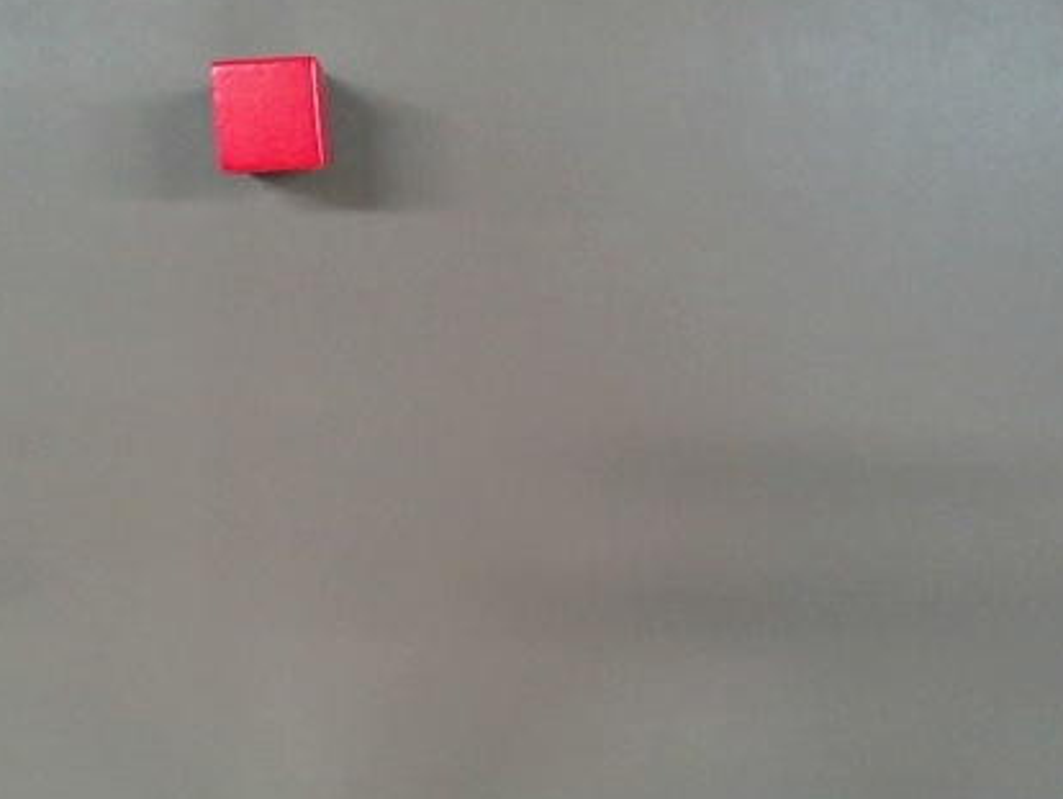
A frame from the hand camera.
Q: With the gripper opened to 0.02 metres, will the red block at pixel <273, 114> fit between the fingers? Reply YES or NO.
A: NO
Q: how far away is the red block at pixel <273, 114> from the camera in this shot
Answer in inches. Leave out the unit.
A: 19.0
